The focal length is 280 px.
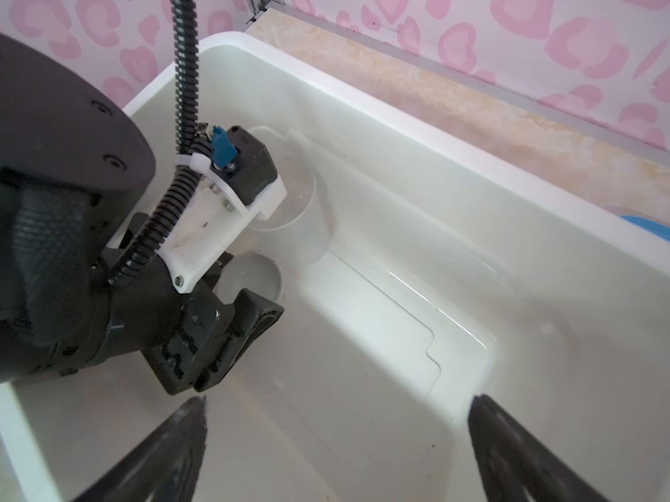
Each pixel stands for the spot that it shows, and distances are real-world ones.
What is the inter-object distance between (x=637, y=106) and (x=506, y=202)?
32.2 centimetres

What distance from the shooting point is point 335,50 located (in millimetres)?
436

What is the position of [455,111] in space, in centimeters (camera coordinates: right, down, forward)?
(15.3, -16.6, 35.7)

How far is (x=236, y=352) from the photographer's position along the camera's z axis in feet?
0.619

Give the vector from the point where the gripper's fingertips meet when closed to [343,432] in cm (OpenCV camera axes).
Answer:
(0.8, 10.2, 15.8)

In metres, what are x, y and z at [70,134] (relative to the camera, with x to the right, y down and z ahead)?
(-0.076, -0.032, 0.082)

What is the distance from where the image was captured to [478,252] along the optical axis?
173mm

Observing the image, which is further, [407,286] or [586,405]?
[407,286]

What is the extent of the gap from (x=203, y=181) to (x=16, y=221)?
0.101 meters

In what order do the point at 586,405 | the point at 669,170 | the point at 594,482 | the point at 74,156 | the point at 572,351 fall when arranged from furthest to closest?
the point at 669,170, the point at 572,351, the point at 586,405, the point at 594,482, the point at 74,156

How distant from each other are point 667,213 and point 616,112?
0.399 feet

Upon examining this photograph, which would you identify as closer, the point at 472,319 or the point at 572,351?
the point at 572,351

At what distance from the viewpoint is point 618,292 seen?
122 mm

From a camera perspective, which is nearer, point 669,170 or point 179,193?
point 179,193

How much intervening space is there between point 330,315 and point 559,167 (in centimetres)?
29.2

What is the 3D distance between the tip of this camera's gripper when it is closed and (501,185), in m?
0.115

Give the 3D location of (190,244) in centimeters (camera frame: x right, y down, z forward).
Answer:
(-8.6, -0.4, 17.0)

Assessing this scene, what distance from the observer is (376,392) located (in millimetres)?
259

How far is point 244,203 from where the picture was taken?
0.175 metres

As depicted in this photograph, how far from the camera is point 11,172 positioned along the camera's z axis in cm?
6.6

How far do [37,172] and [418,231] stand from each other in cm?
19.0

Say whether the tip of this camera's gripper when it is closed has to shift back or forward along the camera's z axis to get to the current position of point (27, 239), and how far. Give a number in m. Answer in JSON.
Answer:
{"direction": "back", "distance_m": 0.020}

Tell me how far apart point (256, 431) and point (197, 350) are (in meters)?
0.146

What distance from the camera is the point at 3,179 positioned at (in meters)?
0.065

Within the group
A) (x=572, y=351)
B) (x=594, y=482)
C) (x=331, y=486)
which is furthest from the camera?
(x=331, y=486)

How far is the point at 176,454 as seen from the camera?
0.078 meters

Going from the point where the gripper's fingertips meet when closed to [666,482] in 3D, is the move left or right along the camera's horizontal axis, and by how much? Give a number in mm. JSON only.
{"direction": "right", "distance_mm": 102}
